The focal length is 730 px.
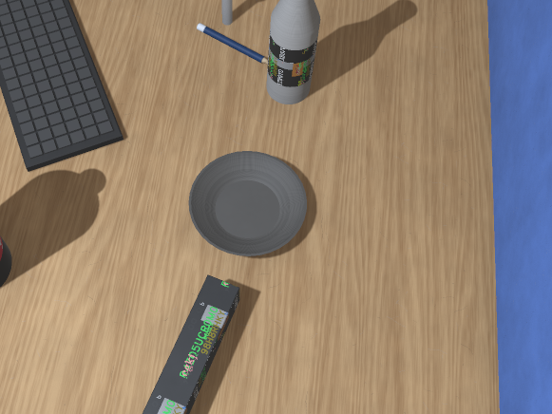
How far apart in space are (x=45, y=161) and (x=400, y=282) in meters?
0.471

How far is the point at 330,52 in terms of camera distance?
103.4 cm

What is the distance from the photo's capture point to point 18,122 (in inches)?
37.09

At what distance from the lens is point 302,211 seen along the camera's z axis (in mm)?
894

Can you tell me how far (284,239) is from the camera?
0.877 metres

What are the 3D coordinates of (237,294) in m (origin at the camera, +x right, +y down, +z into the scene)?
(-0.043, 0.100, 0.830)

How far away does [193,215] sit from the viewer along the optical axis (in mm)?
884

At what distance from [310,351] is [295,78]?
1.138ft

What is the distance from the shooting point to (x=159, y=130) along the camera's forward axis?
96.3cm

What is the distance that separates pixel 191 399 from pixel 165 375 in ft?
0.122

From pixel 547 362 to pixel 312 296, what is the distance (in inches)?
10.75

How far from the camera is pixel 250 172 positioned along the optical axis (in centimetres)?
93.1

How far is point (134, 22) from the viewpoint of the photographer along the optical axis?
104.3cm

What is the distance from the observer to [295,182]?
91.4 centimetres

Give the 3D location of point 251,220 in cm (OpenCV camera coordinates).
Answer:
(-3.1, 1.7, 90.5)

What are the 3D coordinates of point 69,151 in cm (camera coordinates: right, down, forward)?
(-26.6, -7.2, 92.6)

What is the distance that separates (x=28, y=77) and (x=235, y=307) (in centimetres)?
43.0
